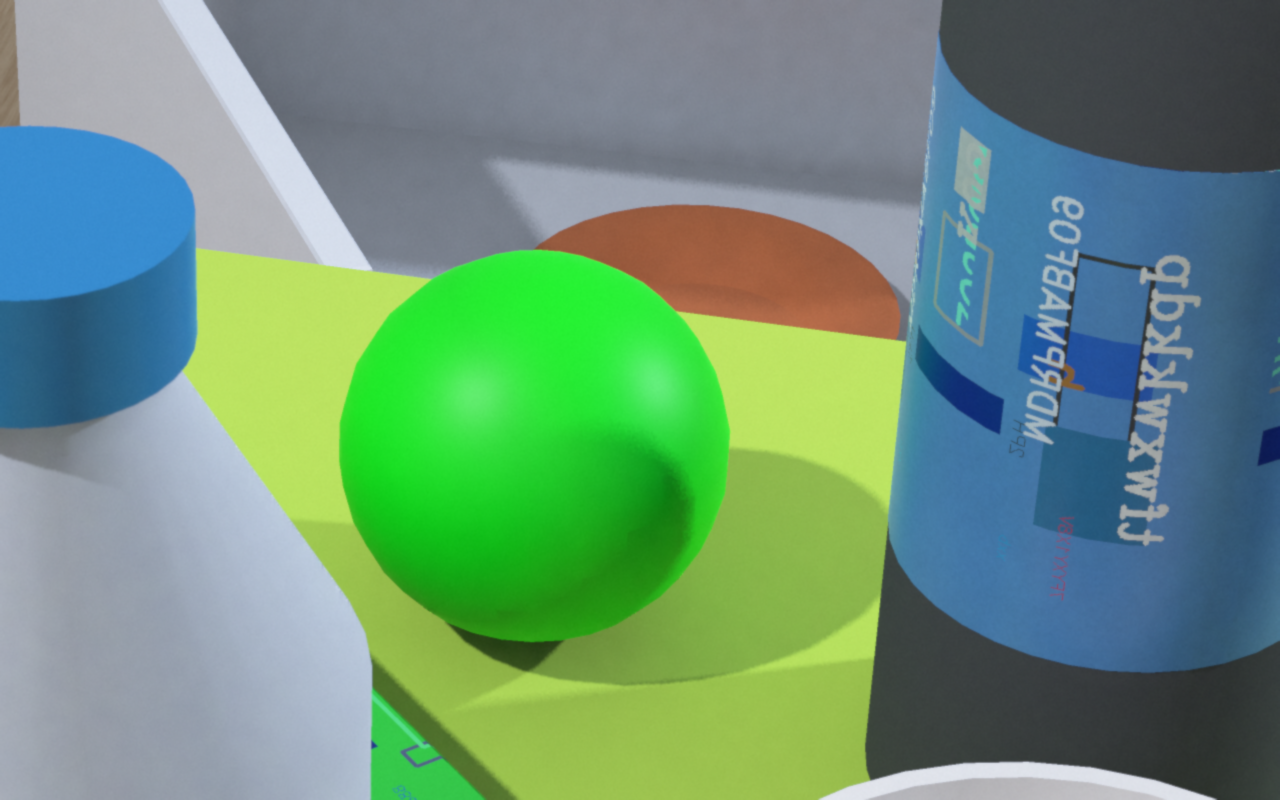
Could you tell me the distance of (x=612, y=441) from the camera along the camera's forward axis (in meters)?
0.531

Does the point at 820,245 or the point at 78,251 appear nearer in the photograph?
the point at 78,251

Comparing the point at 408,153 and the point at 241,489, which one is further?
the point at 408,153

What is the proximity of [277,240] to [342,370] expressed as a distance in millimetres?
535

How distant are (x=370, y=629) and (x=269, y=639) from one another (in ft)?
0.710

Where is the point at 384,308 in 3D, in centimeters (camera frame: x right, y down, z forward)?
(-4.3, -1.5, 64.0)

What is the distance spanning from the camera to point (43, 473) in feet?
1.100

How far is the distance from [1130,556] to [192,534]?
0.179 metres

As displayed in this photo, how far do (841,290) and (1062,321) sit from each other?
3.930 ft

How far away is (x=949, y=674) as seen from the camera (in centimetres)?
51.2

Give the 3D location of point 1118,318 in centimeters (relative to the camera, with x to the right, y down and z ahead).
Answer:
(5.9, -1.0, 47.1)

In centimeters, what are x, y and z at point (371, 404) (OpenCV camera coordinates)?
(-3.8, 0.1, 54.1)

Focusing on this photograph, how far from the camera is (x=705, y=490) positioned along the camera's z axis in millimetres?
544

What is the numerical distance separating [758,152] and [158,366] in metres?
1.454

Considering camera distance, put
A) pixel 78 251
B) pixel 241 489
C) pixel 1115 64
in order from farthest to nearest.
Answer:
pixel 1115 64 > pixel 241 489 > pixel 78 251

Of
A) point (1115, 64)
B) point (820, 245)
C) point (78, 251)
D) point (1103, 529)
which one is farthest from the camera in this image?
point (820, 245)

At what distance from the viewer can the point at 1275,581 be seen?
0.499m

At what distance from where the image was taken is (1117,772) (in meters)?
0.509

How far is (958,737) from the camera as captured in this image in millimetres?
516

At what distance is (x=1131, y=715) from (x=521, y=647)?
0.102 metres

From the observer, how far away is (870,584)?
58.1 cm

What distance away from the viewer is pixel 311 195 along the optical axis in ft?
3.755

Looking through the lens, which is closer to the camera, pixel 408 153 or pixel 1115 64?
pixel 1115 64
